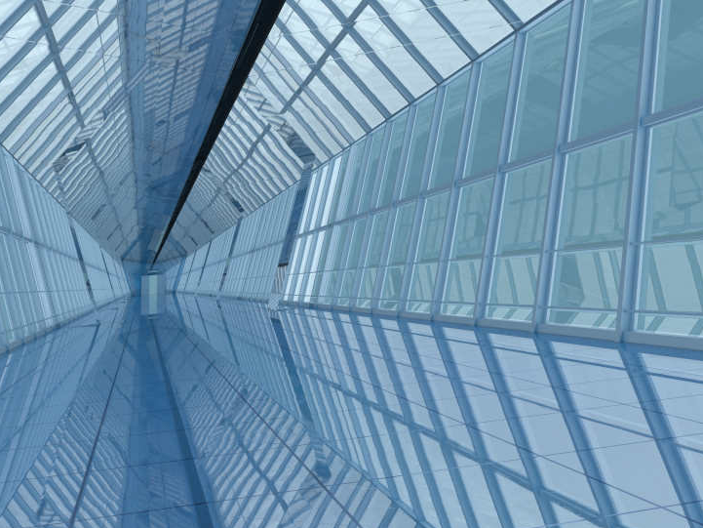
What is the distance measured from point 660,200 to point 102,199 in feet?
82.0

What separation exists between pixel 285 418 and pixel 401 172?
44.3 feet

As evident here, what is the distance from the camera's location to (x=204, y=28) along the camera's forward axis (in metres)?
9.31

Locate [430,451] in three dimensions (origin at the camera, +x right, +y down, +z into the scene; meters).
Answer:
(0.39, 0.86, 4.52)

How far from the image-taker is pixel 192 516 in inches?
145

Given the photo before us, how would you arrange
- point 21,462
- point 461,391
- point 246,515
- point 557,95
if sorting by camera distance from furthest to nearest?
point 557,95 → point 461,391 → point 21,462 → point 246,515

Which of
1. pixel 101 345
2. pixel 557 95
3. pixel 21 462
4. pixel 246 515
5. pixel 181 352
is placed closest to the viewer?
pixel 246 515

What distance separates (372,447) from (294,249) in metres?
20.4

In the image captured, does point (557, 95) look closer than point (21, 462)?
No

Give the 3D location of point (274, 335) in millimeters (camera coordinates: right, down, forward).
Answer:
(-1211, 1036, 14074)

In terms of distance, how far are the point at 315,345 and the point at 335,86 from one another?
4.68m

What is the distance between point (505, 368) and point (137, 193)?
2272 centimetres

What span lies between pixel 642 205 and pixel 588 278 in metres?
27.5

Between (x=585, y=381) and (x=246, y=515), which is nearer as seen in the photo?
(x=246, y=515)

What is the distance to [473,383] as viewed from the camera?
681 centimetres

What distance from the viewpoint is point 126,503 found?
398 cm

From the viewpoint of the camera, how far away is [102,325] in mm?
23078

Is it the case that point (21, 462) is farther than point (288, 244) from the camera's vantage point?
No

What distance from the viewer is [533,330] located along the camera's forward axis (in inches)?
430

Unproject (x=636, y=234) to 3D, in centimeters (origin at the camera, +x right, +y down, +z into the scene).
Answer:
(303, -31, 911)

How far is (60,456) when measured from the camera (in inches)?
203

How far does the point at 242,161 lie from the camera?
2182 centimetres

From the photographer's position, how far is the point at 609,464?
3.97m
